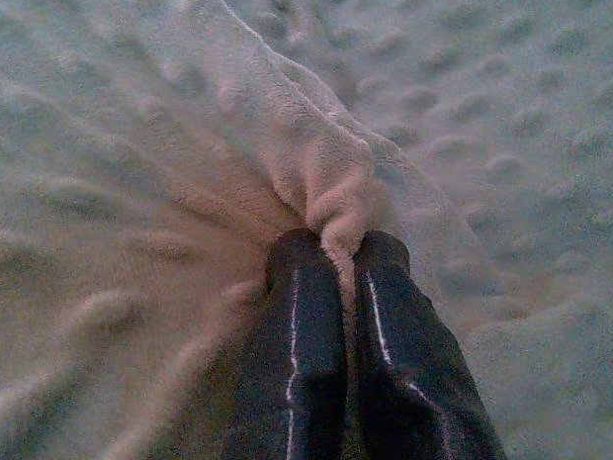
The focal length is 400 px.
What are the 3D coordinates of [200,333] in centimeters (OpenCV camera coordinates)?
(-2.1, 2.1, 8.1)

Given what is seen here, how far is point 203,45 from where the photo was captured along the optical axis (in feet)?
0.361

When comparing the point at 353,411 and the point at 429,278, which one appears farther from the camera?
the point at 429,278

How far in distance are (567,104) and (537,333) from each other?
77mm

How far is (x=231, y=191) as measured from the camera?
0.101 meters

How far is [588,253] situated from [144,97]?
127mm

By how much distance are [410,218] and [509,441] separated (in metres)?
0.056

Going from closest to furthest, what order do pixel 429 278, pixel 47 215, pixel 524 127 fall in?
1. pixel 47 215
2. pixel 429 278
3. pixel 524 127

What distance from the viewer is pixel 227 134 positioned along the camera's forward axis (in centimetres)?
10.4

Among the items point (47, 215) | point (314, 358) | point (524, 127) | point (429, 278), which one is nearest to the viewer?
point (314, 358)

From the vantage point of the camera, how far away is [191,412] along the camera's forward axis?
7.2cm

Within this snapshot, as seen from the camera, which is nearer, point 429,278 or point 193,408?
point 193,408

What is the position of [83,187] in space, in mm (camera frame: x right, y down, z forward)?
(-49, -9, 89)

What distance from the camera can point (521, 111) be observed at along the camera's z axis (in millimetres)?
128

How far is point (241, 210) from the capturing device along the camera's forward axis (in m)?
0.099

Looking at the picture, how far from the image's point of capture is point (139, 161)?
0.097m

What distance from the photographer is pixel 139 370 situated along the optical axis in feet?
0.244

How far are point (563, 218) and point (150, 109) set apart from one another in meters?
0.119

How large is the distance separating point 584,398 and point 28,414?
110 mm

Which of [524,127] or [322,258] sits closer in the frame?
[322,258]

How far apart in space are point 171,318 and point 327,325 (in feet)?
0.116

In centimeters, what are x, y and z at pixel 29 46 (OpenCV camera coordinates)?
(-7.0, -4.6, 10.2)

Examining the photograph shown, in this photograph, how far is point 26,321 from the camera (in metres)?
0.073
